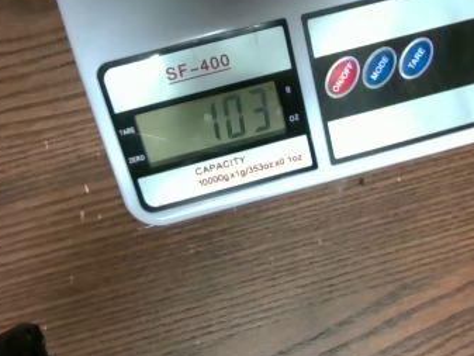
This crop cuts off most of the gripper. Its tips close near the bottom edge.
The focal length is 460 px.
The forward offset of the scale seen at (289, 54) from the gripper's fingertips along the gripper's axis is 96 millimetres.
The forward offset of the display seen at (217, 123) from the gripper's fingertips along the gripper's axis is 89 millimetres.
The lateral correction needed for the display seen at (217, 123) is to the left.
